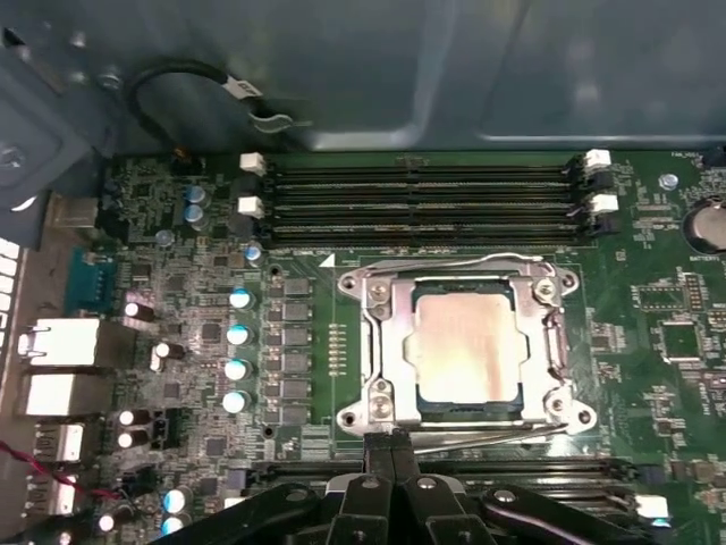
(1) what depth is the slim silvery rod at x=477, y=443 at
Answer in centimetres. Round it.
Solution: Approximately 18 cm
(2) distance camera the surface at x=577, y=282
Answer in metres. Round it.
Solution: Approximately 0.19 m
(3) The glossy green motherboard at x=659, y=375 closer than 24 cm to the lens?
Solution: Yep
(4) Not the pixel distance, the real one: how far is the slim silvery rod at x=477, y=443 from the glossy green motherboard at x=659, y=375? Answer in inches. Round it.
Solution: Approximately 3 in
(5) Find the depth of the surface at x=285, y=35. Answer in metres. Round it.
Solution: Approximately 0.15 m
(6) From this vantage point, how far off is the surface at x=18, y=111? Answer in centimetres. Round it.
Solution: Approximately 13 cm
